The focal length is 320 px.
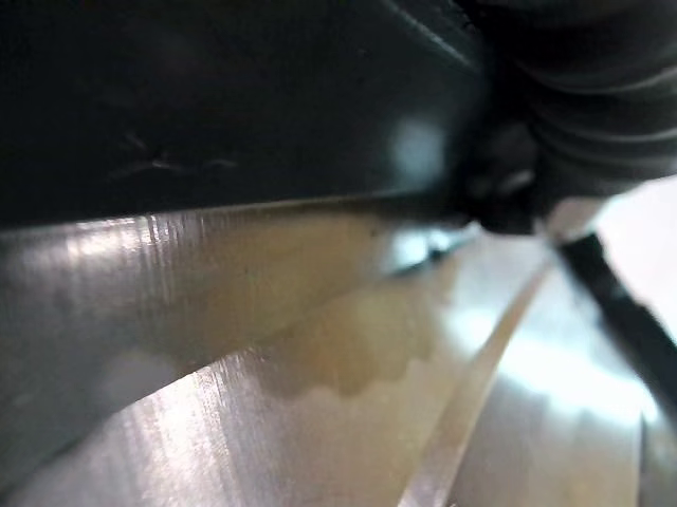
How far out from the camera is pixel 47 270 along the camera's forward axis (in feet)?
0.098

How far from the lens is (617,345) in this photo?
0.432 ft

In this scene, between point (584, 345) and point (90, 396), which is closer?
point (90, 396)

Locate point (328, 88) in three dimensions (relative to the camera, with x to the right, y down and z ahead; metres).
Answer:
(-0.003, -0.025, 0.045)

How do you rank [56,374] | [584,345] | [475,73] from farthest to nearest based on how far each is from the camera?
[584,345] → [475,73] → [56,374]

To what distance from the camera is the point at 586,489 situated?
101 mm

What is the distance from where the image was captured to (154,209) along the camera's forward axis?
1.42 inches

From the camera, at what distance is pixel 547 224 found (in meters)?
0.084

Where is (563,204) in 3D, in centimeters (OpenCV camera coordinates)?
(5.2, -1.4, 7.7)

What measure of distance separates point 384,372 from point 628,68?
2.48 inches

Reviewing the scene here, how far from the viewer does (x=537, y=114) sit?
64 mm

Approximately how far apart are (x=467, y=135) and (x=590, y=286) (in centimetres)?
10.7

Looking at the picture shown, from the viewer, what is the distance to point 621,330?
0.134 meters

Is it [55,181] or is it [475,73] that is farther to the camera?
[475,73]

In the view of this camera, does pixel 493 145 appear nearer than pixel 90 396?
No

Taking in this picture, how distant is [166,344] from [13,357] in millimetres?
13

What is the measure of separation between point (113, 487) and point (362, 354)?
0.128ft

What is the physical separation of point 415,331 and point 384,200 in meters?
0.030

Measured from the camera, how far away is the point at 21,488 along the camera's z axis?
0.031 metres

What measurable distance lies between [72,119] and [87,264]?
16 mm

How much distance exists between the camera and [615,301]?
13.5cm

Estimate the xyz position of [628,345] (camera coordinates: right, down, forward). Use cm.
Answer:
(11.7, 3.5, 13.2)

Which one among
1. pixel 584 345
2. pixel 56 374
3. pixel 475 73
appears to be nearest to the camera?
pixel 56 374
